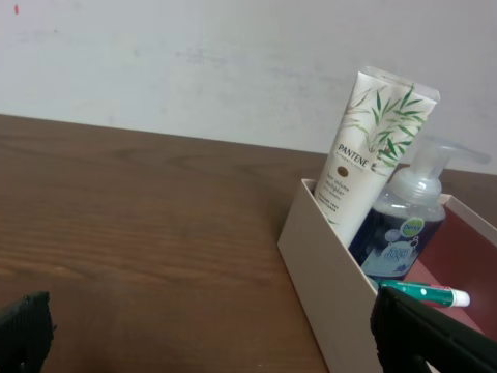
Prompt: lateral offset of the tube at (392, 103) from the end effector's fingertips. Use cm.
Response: right: 14.8

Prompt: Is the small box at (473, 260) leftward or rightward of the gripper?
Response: right

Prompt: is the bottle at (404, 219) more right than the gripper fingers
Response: Yes.

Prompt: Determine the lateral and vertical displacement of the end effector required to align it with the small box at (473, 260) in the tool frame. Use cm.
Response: right: 28.2 and down: 15.0

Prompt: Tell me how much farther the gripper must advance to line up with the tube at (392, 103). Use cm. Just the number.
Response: 19.3

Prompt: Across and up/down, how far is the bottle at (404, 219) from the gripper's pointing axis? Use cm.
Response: right: 19.0 and down: 9.5

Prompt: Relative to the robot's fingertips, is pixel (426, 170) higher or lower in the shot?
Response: Higher.

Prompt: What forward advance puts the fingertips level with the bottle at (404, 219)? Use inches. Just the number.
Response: 7.9

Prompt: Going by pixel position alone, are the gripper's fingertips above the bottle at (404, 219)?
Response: No.

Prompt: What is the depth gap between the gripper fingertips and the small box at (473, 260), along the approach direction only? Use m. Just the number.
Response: 0.208

